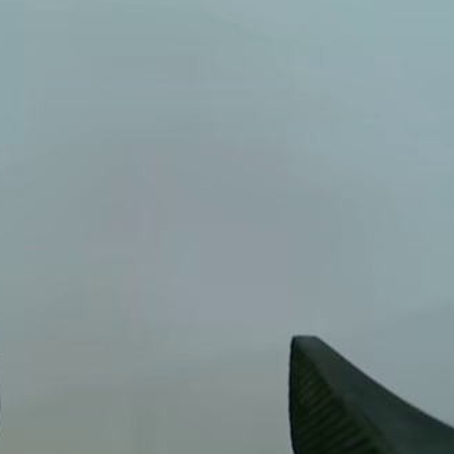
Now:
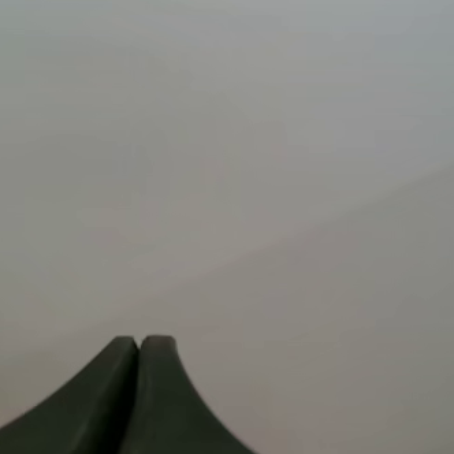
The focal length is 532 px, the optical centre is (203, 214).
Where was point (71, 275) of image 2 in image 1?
[117, 322]
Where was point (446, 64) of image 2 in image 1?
out of view
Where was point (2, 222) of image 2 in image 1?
[36, 244]
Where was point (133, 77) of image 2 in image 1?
[226, 66]
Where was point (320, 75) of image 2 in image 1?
out of view
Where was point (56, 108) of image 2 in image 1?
[116, 103]
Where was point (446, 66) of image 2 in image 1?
out of view
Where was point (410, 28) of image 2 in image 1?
out of view
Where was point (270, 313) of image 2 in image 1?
hidden
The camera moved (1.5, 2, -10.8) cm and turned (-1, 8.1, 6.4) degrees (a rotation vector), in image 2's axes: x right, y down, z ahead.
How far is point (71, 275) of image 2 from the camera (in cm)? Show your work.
In image 1: (117, 322)
Lens distortion: small
With the camera's turn undone = (117, 322) rotated by (1, -8.1, -6.4) degrees = (51, 329)
Parallax in y = 329 - 275 = 54 px
Pixels from centre = 329 - 214 = 115 px
Depth = (focal length · move down - pixels from centre · move ahead) / parallax = (532 · 2 - 115 · (-10.8)) / 54 = (1064 - (-1242)) / 54 = 2306 / 54 = 42.7 cm
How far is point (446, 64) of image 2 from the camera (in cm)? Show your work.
In image 1: out of view, so can't triangulate
Depth by eye ≈ 31.3 cm
